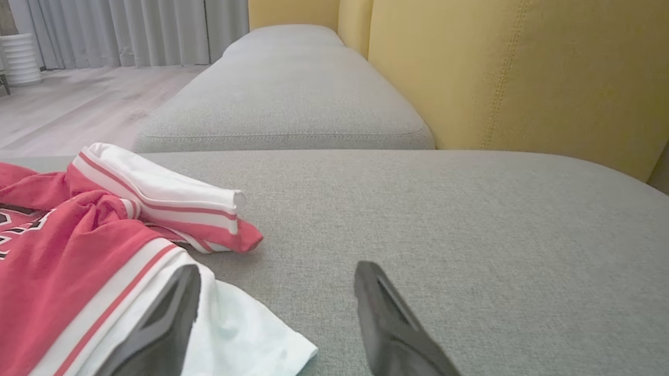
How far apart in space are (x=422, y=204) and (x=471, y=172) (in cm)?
11.1

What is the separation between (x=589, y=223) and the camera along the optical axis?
34.3 centimetres

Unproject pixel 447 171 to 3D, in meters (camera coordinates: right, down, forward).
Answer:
(0.116, -0.016, 0.430)

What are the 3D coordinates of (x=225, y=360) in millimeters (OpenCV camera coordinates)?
(-53, 85, 175)

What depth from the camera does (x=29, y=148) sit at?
1.55 m

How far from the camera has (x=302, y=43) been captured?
5.471ft

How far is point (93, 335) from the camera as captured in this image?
0.17 meters

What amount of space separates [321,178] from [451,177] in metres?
0.13

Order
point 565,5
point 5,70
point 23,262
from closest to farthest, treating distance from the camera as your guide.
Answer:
point 23,262
point 565,5
point 5,70

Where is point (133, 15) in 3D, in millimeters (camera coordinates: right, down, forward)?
(-1834, -1584, 3488)

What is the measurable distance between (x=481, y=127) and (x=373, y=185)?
0.36m

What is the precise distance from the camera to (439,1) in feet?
2.81

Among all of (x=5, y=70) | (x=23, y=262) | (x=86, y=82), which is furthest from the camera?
(x=86, y=82)

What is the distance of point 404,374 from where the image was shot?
0.248 ft

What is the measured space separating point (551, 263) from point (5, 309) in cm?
33.4

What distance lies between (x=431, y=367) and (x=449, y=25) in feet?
2.65

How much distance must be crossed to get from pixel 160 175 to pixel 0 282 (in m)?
0.12

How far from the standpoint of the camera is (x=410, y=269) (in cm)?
26.1

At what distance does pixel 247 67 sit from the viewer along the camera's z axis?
1082 millimetres

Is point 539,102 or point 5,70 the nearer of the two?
point 539,102

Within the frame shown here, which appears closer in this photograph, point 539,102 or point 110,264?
point 110,264

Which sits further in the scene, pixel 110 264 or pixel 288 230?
pixel 288 230

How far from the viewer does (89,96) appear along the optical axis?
8.123 feet
